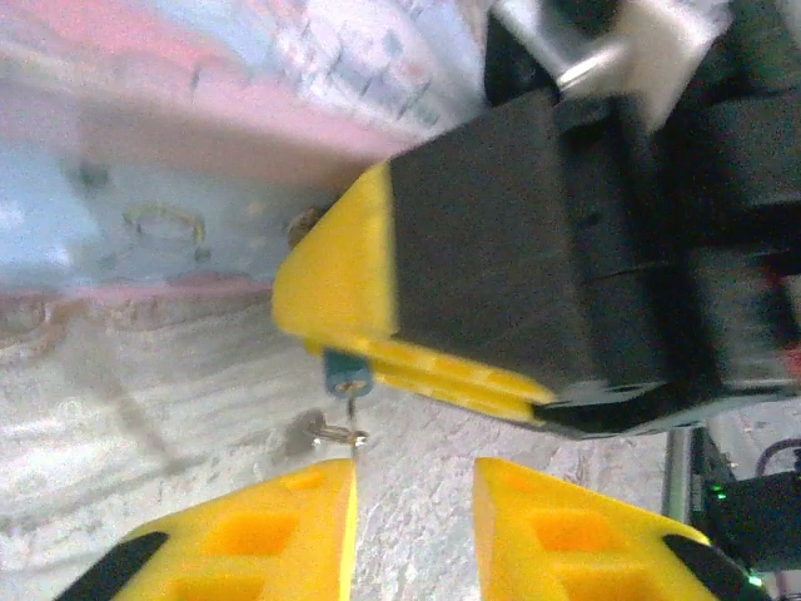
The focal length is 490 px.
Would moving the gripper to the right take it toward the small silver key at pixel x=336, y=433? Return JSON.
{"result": false}
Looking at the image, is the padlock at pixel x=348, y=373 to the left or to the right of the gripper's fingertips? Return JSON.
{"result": "left"}
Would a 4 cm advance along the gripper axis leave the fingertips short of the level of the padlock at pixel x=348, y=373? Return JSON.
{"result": false}
